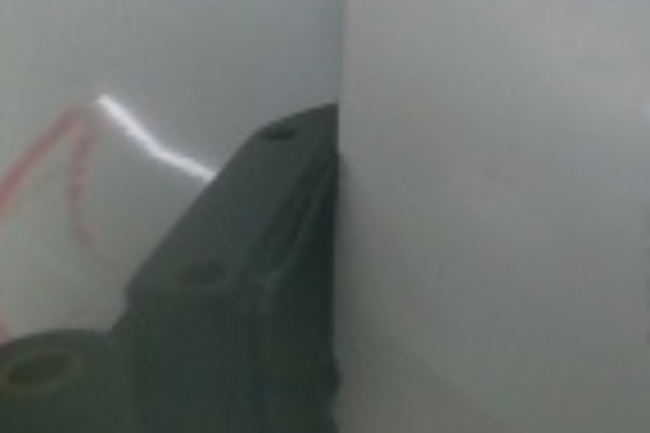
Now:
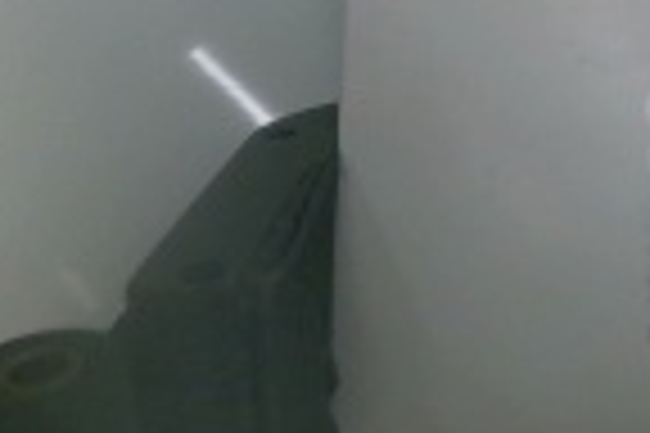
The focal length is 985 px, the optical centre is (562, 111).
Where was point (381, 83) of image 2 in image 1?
moved
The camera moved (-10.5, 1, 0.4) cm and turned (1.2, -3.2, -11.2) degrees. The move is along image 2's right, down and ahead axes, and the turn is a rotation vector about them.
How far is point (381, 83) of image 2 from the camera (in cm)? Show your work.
Match in image 1: it moved, so can't triangulate
Depth ≈ 8.9 cm
